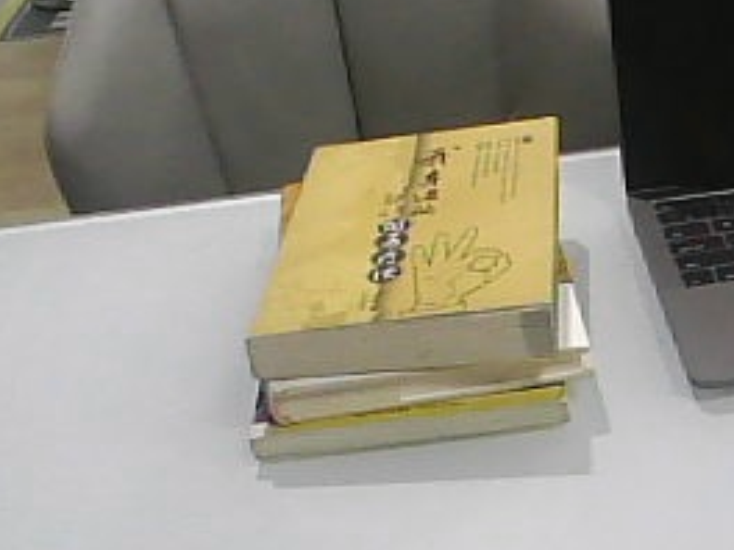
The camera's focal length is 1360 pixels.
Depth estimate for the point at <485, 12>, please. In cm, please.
115.1
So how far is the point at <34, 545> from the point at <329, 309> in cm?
17.0
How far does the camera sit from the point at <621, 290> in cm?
75.3
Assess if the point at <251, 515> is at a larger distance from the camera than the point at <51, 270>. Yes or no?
no
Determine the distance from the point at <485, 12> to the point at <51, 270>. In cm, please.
45.2
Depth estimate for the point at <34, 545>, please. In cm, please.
64.3
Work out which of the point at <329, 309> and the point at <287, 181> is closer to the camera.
point at <329, 309>
